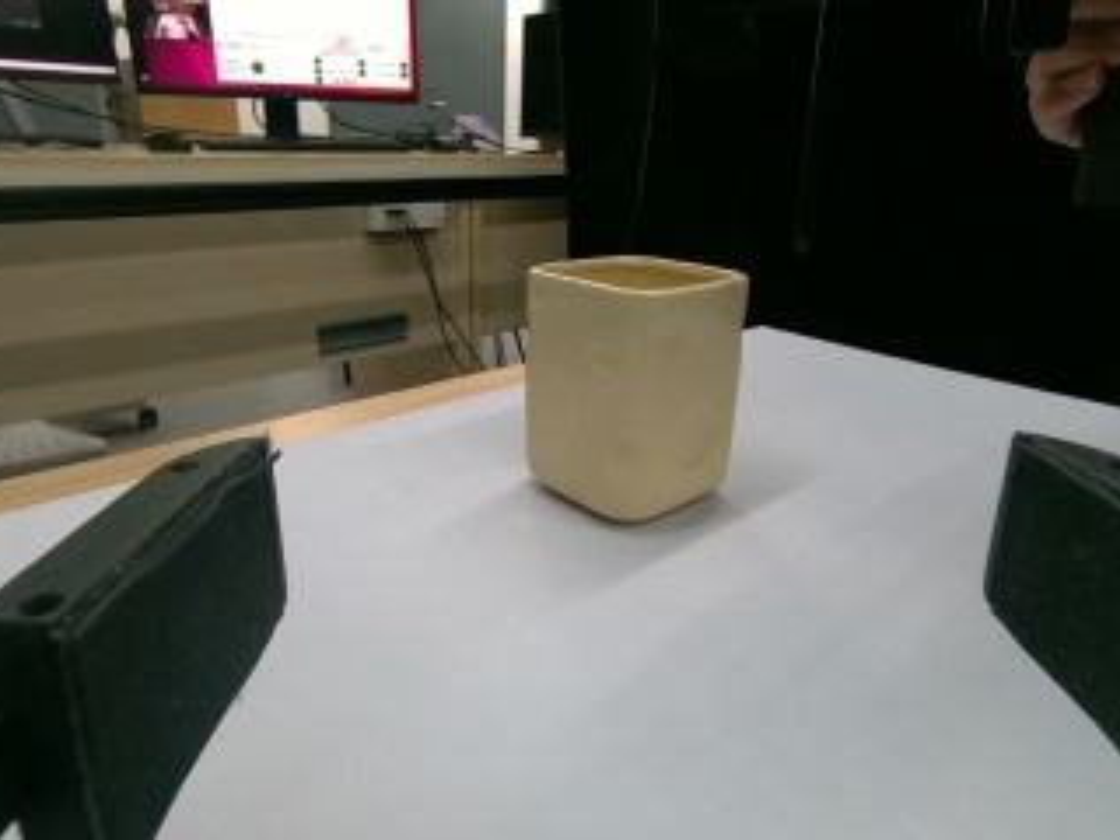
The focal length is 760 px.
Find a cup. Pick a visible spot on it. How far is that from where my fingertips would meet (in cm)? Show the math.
Where the fingertips would meet: at (615, 470), depth: about 11.4 cm
Cup: at (635, 316), depth: about 30.8 cm
Forward = object depth - fingertip depth = 30.8 - 11.4 = 19.4 cm
Right of the fingertips: about 2.5 cm
Down from the fingertips: about -4.9 cm
Distance = sqrt(forward^2 + right^2 + down^2) = sqrt(19.4^2 + 2.5^2 + (-4.9)^2) = 20.2 cm
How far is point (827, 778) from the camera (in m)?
0.212
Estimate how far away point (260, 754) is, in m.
0.215
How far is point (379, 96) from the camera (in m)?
1.746
